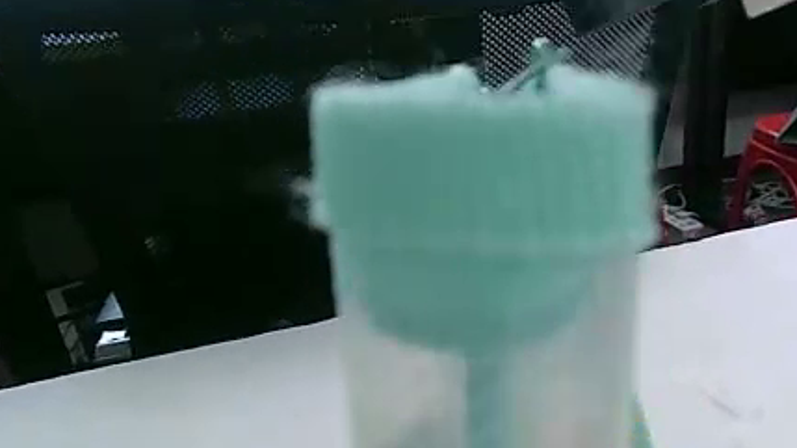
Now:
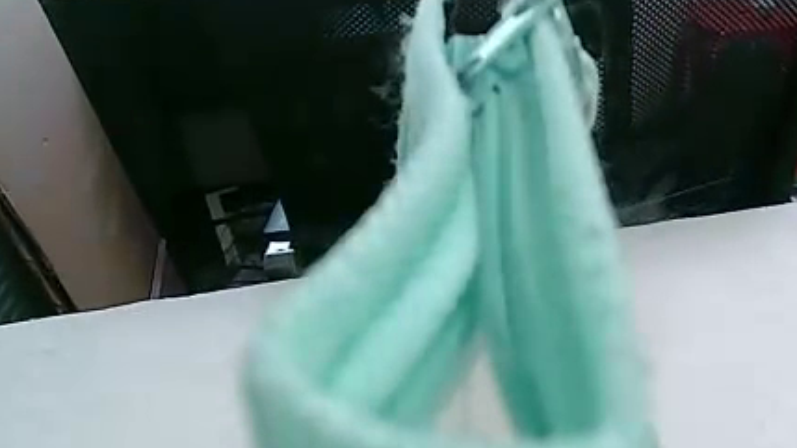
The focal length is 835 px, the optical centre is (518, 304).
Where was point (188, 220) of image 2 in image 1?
[24, 318]
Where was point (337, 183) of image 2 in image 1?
[174, 261]
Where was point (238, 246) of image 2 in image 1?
[84, 342]
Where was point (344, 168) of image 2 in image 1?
[181, 244]
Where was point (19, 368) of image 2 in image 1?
out of view
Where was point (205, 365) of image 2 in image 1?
out of view
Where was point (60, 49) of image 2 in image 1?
out of view
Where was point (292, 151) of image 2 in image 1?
[121, 229]
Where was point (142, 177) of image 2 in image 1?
out of view
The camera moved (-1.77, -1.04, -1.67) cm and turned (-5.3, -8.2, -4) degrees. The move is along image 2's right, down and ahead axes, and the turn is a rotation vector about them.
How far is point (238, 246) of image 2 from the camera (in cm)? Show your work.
In image 1: (84, 342)
Lens distortion: small
With the camera's turn undone = (84, 342) rotated by (5.3, 8.2, 4) degrees = (227, 240)
Disparity in x = 227 - 238 = -11 px
Pixels from centre = 227 - 518 = -291 px
Depth = (focal length * move right - pixels from centre * move ahead) / disparity = (835 * (-1.77) - (-291) * (-1.67)) / (-11) = (-1477.95 - 485.97) / (-11) = -1963.92 / (-11) = 178.5 cm
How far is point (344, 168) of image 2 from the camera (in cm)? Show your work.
In image 1: (181, 244)
Lens distortion: small
With the camera's turn undone = (181, 244) rotated by (5.3, 8.2, 4) degrees = (318, 151)
Disparity in x = 318 - 344 = -26 px
Pixels from centre = 318 - 518 = -200 px
Depth = (focal length * move right - pixels from centre * move ahead) / disparity = (835 * (-1.77) - (-200) * (-1.67)) / (-26) = (-1477.95 - 334) / (-26) = -1811.95 / (-26) = 69.7 cm
